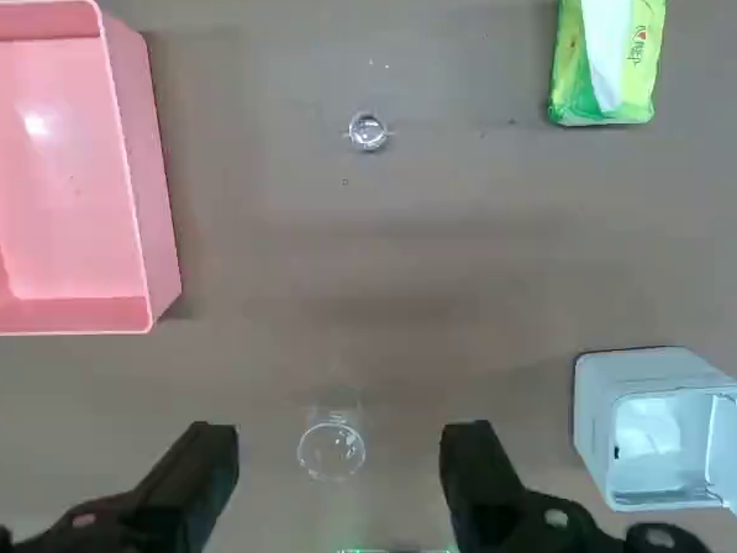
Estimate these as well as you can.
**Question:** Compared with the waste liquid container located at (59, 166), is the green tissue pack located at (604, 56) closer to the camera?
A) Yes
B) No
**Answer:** A) Yes

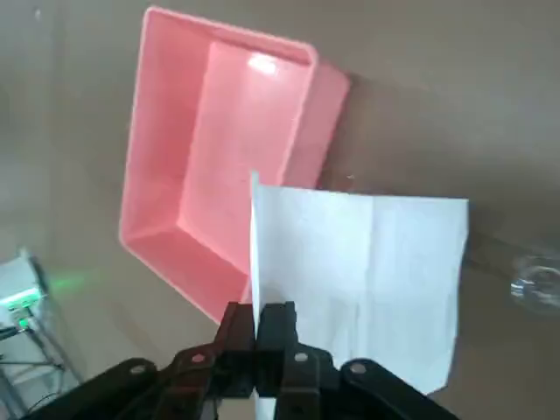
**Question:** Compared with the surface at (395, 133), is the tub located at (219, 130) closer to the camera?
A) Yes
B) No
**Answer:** B) No

